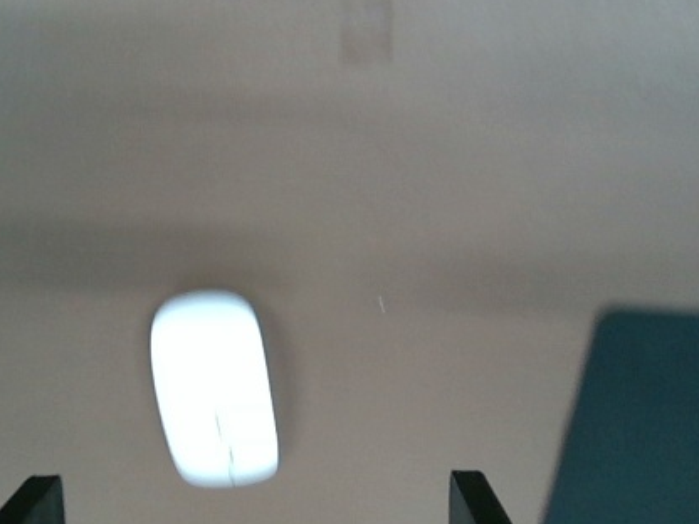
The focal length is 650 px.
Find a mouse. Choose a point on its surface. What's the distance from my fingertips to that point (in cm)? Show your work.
Where the fingertips would meet: at (260, 485), depth: about 16.4 cm
Mouse: at (207, 350), depth: about 33.1 cm
Ahead = object depth - fingertip depth = 33.1 - 16.4 = 16.7 cm
Right of the fingertips: about -3.7 cm
Down from the fingertips: about -0.6 cm
Total distance = sqrt(ahead^2 + right^2 + down^2) = sqrt(16.7^2 + (-3.7)^2 + (-0.6)^2) = 17.1 cm
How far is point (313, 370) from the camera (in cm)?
35.5
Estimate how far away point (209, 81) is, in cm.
30.0
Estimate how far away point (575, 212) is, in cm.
32.8
